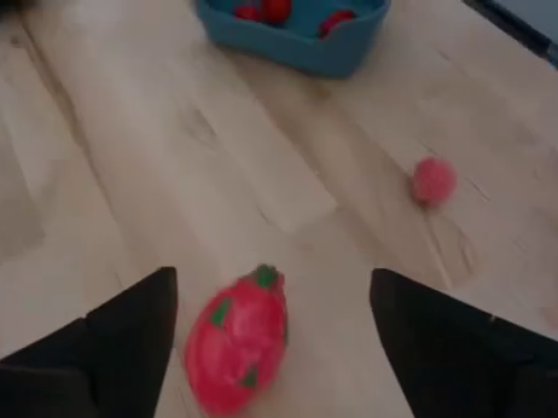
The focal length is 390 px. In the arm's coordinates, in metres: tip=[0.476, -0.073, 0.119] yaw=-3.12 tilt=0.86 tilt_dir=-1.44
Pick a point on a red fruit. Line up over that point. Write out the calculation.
Red fruit: at (236, 340)
Where the gripper would land: (284, 352)
Gap right in the picture ~ -0.022 m
Gap up in the picture ~ 0.003 m
Picture right, in the arm's axes = (cos(yaw), sin(yaw)) = (cos(-3.12), sin(-3.12)) = (-1.000, -0.022)
Picture up, in the arm's axes = (-sin(yaw), cos(yaw)) = (0.022, -1.000)
Move = gap right * picture right + gap up * picture up = -0.022 * (-1.000, -0.022) + 0.003 * (0.022, -1.000) = (0.022, -0.003) m
New position = tip + move = (0.476, -0.073) + (0.022, -0.003) = (0.498, -0.076) m
Length of the move = sqrt(0.022**2 + (-0.003)**2) = 0.022 m
Already lined up (within 0.02 m)? 0.022 >= 0.02, so no
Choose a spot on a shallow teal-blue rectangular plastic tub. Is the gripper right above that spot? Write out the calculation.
Shallow teal-blue rectangular plastic tub: at (330, 56)
Where the gripper would land: (284, 352)
Gap right in the picture ~ 0.042 m
Gap up in the picture ~ 0.200 m
Picture right, in the arm's axes = (cos(yaw), sin(yaw)) = (cos(-3.12), sin(-3.12)) = (-1.000, -0.022)
Picture up, in the arm's axes = (-sin(yaw), cos(yaw)) = (0.022, -1.000)
Move = gap right * picture right + gap up * picture up = 0.042 * (-1.000, -0.022) + 0.200 * (0.022, -1.000) = (-0.038, -0.201) m
New position = tip + move = (0.476, -0.073) + (-0.038, -0.201) = (0.438, -0.274) m
Length of the move = sqrt((-0.038)**2 + (-0.201)**2) = 0.205 m
Lined up (within 0.02 m)? 0.205 >= 0.02, so no
